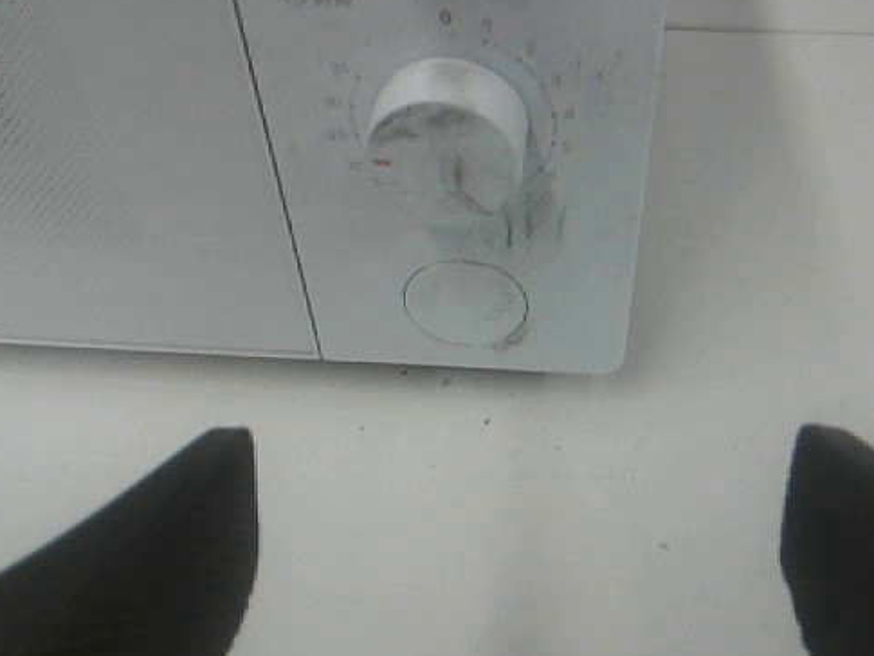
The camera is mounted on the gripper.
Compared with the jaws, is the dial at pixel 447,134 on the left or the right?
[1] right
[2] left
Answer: [2] left
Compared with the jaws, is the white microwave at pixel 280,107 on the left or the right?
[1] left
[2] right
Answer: [1] left
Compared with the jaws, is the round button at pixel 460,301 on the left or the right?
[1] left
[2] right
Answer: [1] left
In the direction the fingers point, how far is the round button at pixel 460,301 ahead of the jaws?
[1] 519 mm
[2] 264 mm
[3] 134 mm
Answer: [3] 134 mm
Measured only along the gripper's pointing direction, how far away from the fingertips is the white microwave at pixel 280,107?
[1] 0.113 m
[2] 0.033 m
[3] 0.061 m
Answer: [1] 0.113 m
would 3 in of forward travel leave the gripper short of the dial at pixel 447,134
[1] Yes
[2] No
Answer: [1] Yes
